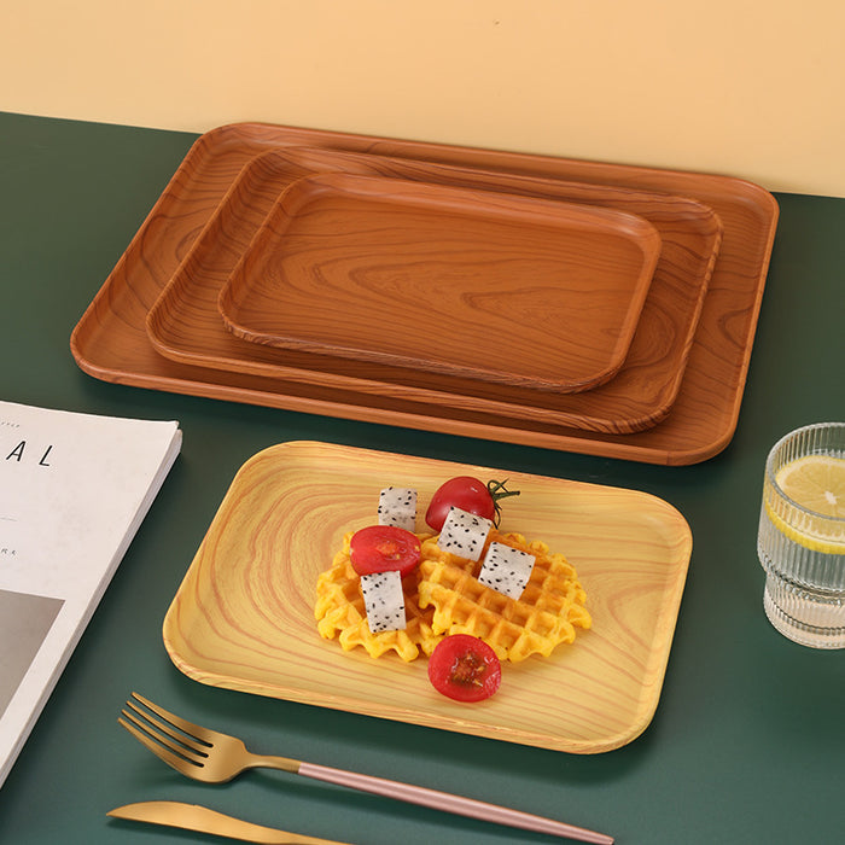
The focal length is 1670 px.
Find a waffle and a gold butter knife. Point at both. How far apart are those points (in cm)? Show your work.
Waffle: at (500, 611), depth ≈ 77.3 cm
Gold butter knife: at (210, 823), depth ≈ 71.5 cm
Gap in the image plane ≈ 15.3 cm
Depth gap = 77.3 - 71.5 = 5.8 cm
Straight-line distance = √(gap in the image plane² + depth gap²) = √(15.3² + 5.8²) = 16.4 cm
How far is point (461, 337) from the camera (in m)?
0.920
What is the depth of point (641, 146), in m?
1.023
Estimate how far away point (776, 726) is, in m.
0.745
